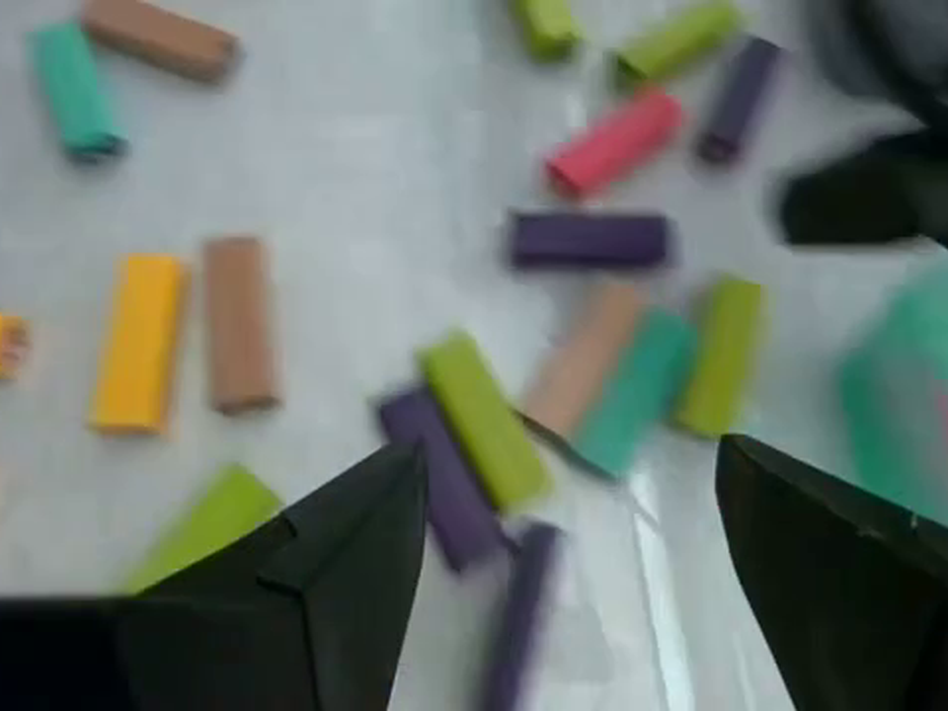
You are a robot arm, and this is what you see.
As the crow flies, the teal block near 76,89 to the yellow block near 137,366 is 0.146 m.
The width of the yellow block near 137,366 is 0.025 m.
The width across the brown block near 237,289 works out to 0.024 m.
